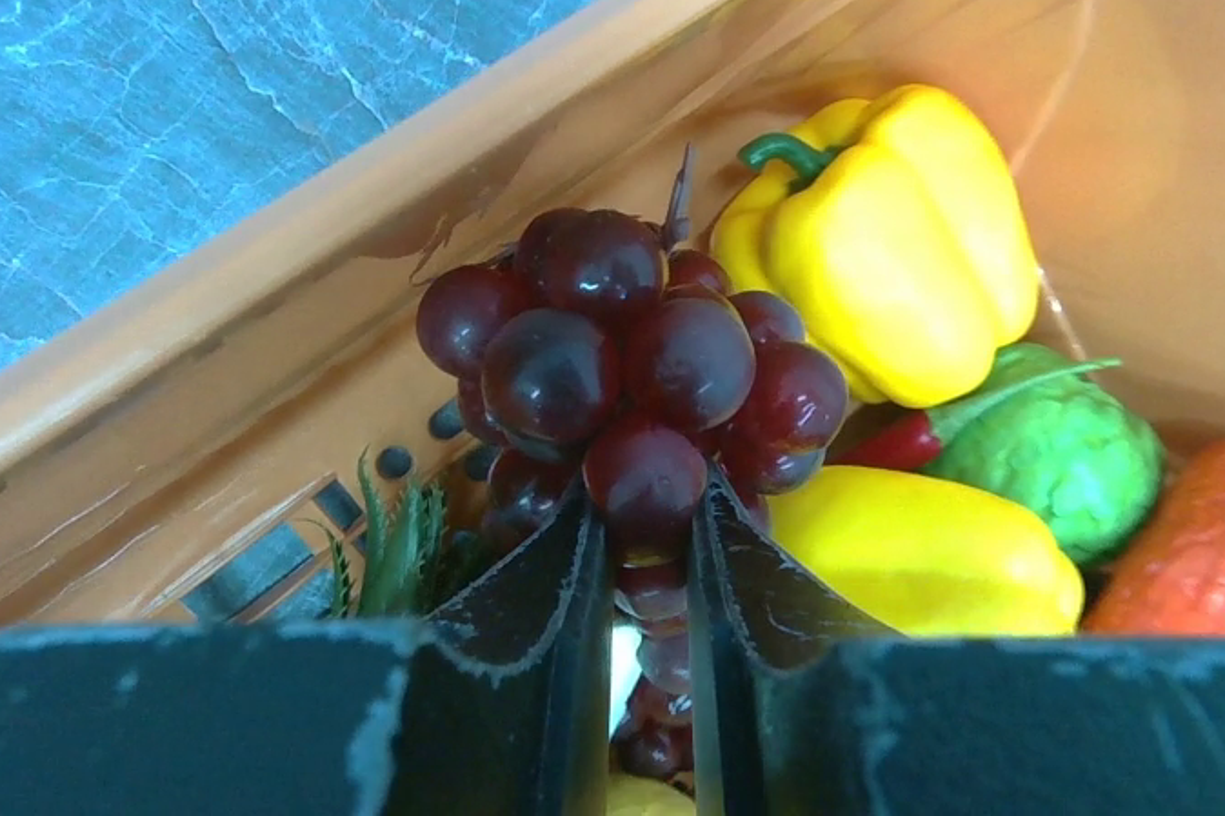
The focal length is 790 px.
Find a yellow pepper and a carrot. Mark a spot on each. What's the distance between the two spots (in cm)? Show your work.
Yellow pepper: at (871, 226), depth ~ 19.0 cm
Carrot: at (1213, 569), depth ~ 19.7 cm
Gap in the image plane ~ 12.3 cm
Depth gap = 19.7 - 19.0 = 0.7 cm
Total distance = sqrt(gap in the image plane**2 + depth gap**2) = sqrt(12.3**2 + 0.7**2) = 12.3 cm
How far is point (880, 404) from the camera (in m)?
0.24
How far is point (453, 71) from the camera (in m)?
0.24
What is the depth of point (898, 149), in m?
0.19
